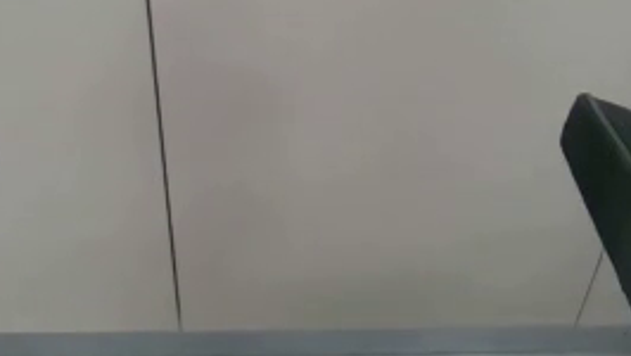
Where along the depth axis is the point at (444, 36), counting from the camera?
~586mm.
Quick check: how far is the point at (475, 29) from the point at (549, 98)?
~93mm.
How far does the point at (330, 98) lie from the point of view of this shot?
~610mm.
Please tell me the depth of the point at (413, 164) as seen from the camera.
~660mm.
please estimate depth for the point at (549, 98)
~631mm.
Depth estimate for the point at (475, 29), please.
~584mm.
